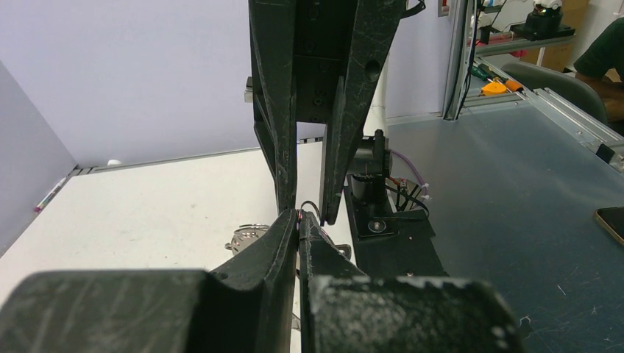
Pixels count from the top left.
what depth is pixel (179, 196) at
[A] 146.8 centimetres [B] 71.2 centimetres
[B]
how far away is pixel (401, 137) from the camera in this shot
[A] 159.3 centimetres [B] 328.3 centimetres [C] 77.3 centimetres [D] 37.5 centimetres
[C]
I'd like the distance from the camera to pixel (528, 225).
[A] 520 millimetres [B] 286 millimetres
[A]
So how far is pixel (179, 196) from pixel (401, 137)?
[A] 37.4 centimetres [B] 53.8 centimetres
[B]
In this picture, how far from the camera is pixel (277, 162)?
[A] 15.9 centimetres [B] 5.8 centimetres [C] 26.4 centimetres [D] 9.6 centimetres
[A]
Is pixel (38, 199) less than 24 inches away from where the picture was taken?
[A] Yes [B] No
[B]
